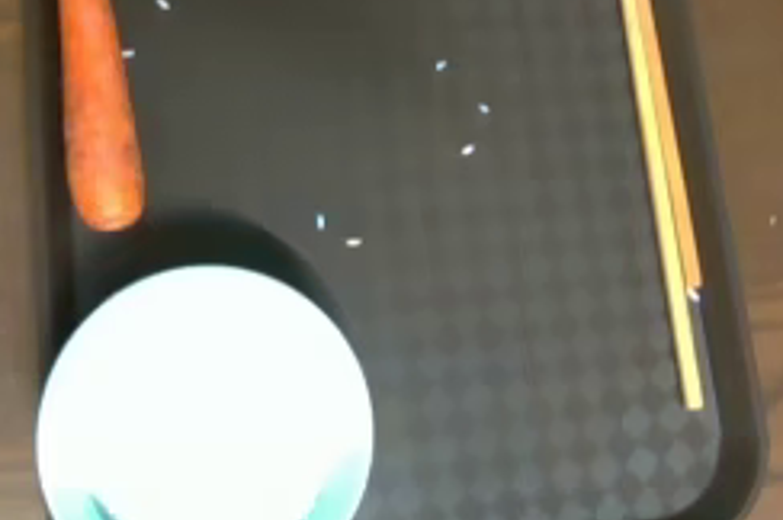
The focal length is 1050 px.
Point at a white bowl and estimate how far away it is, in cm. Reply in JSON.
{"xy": [210, 364], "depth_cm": 40.3}
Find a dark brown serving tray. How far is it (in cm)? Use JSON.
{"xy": [383, 88], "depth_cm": 46.5}
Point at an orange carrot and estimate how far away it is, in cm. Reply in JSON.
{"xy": [104, 158], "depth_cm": 40.7}
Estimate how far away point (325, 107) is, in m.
0.458
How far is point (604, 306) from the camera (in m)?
0.458
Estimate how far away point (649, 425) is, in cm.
44.9
